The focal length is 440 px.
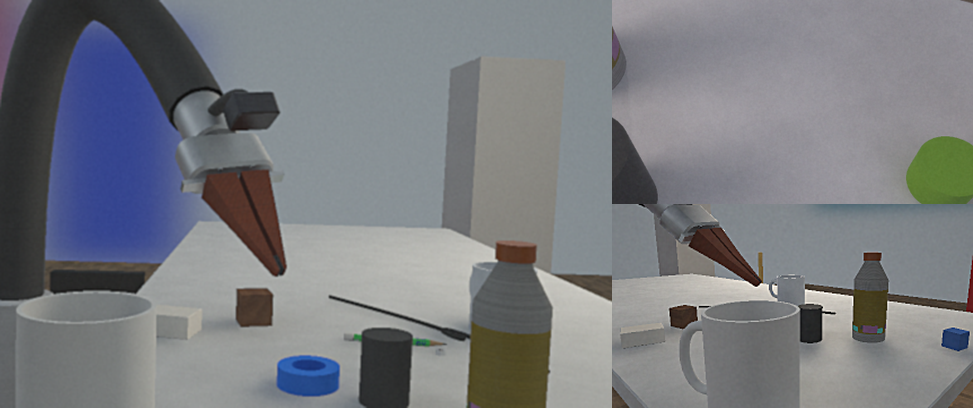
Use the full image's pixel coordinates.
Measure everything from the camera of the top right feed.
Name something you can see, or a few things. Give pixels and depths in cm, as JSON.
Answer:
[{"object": "cap", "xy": [947, 173], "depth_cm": 23.9}]

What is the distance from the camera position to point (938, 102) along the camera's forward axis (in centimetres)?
29.1

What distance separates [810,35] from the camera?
32.1 cm

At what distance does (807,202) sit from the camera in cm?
24.9

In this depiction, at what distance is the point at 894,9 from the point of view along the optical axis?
33.6cm

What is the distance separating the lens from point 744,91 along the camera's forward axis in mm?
291

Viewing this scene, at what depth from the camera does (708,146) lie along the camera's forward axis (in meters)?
0.266

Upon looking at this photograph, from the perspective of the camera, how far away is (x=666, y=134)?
0.270 metres

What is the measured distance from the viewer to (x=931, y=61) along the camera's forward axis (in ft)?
1.017
